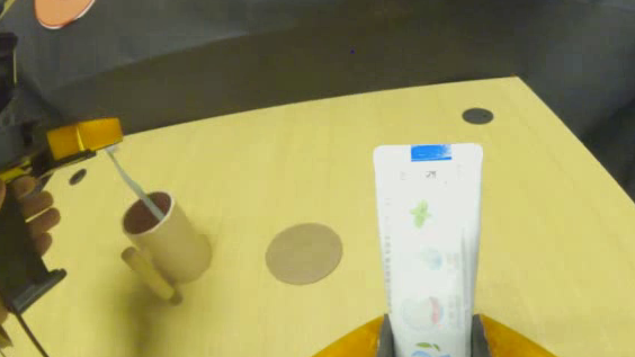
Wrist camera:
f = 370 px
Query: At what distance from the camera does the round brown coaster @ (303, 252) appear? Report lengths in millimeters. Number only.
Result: 392
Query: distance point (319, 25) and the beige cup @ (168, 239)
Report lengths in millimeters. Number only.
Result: 468
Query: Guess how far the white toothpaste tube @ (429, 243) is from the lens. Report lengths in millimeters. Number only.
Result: 112
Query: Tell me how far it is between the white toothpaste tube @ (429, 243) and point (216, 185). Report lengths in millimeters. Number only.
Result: 465
